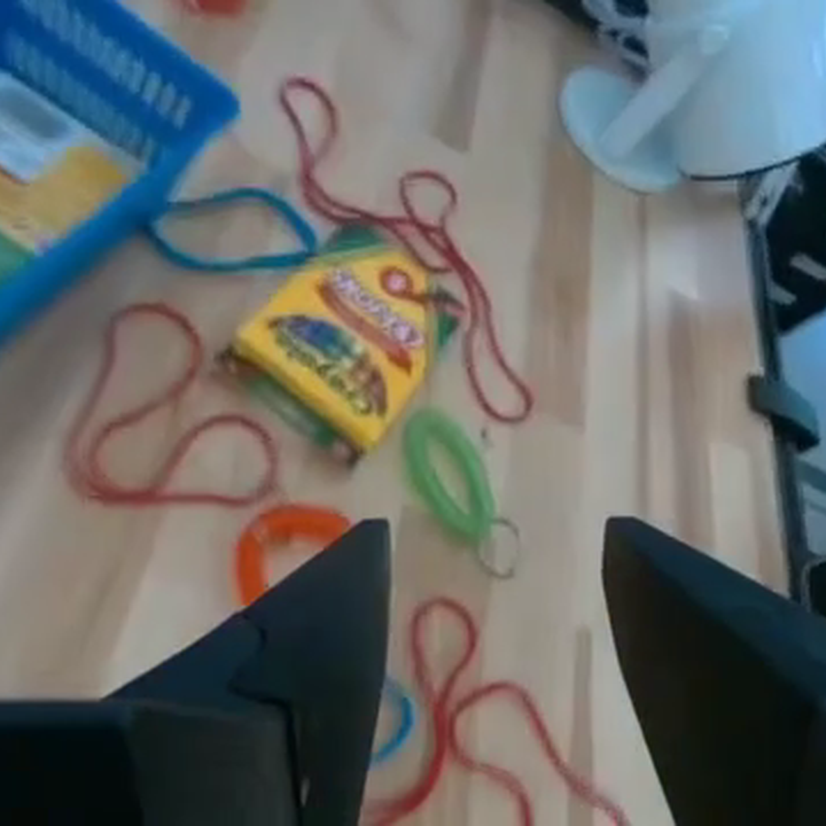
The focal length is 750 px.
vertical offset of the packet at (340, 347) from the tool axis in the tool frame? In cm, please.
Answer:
down 2.3 centimetres
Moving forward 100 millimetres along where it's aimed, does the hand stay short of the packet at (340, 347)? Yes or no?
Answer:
yes
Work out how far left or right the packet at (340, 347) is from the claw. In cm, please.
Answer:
left 5.2 centimetres
